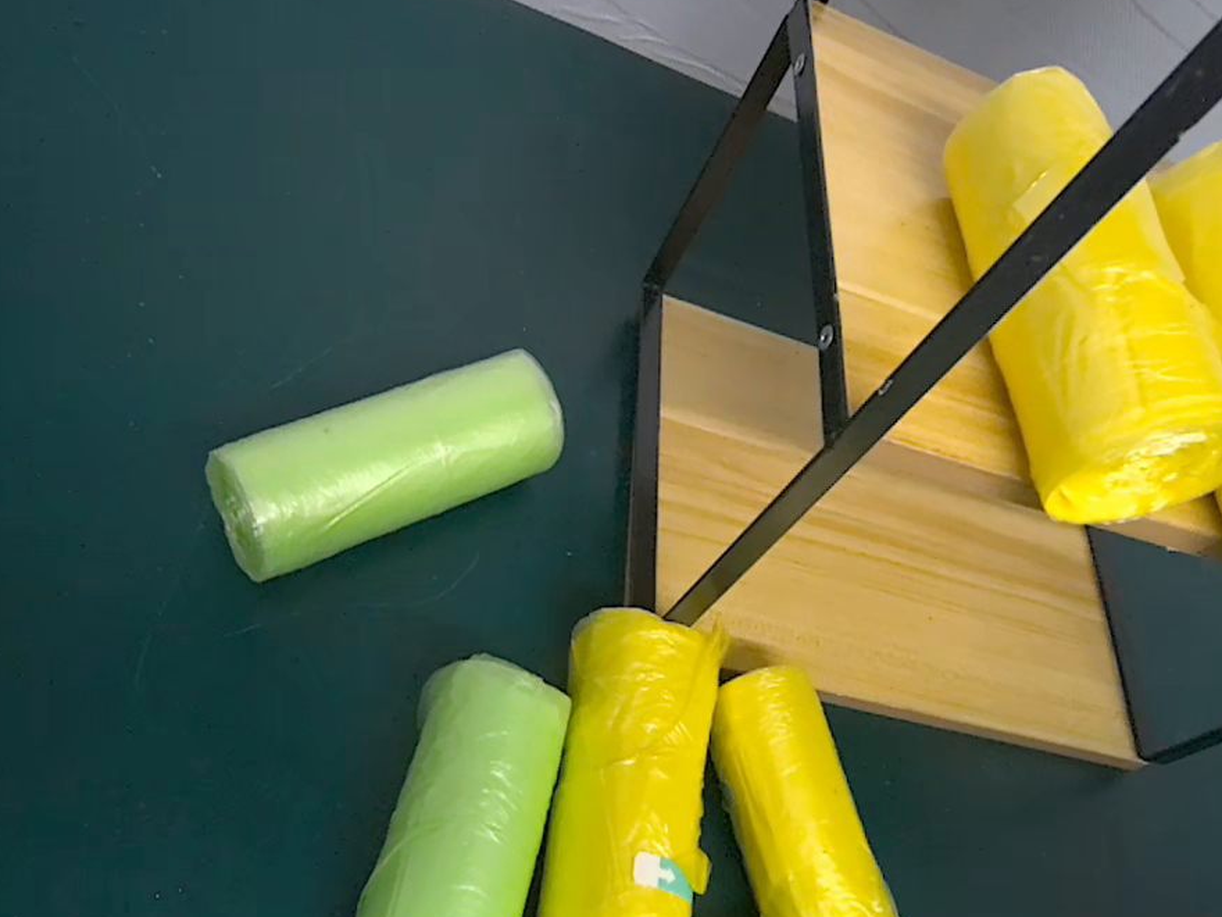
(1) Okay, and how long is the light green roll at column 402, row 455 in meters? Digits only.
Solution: 0.139
